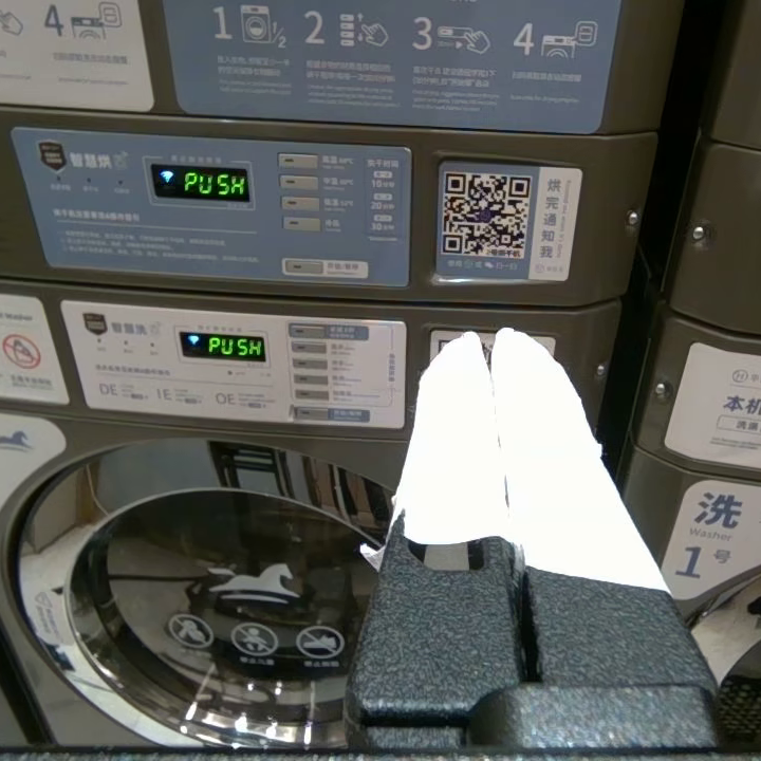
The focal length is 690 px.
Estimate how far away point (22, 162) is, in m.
0.49
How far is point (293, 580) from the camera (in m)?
0.74
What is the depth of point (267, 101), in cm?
46.0
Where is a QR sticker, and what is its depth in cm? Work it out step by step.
Location: (487, 199)
Edges: (442, 212), (529, 217)
Apparent size = √((529 - 442)² + (217 - 212)²) = 87 px
Real size ≈ 6.3 cm
Depth = focal length × real size / apparent size = 690 × 6.3 / 87 = 50.0 cm
